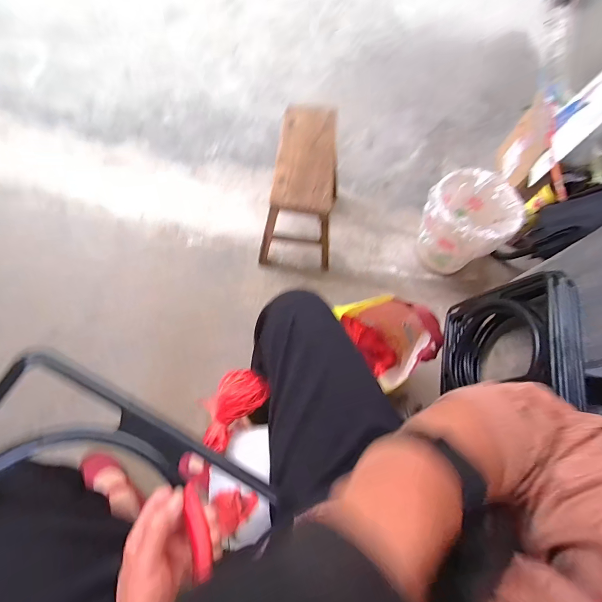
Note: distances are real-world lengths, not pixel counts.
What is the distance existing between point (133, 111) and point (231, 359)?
3.333 feet

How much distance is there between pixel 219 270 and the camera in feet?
3.150

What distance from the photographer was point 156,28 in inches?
53.61

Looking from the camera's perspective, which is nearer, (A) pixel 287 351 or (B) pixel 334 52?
(A) pixel 287 351

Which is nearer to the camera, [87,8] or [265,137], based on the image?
[265,137]

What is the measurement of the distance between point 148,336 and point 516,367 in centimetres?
93.0

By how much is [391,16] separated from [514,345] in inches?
59.00

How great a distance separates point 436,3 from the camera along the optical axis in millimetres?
1431

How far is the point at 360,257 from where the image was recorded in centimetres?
97.8

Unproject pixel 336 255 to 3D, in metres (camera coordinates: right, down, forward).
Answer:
(0.112, -0.142, 0.998)

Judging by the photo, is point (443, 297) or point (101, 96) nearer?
point (443, 297)

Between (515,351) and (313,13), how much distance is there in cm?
158.2

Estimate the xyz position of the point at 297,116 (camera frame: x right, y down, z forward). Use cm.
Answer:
(-1.0, -48.5, 83.8)

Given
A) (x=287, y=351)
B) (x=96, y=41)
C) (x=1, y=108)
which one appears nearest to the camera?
(x=287, y=351)

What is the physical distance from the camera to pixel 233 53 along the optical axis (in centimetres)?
132.2

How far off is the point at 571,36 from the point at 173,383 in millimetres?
2068

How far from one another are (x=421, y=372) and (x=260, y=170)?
867 millimetres

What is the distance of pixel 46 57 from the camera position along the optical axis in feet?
4.147

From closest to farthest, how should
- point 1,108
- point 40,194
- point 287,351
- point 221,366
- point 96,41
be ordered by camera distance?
point 287,351
point 221,366
point 40,194
point 1,108
point 96,41

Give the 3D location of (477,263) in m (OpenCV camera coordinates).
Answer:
(0.537, -0.114, 0.968)

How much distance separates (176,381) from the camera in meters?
0.883

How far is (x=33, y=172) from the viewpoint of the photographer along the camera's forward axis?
107.3 centimetres

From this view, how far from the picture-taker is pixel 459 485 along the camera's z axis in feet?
0.611
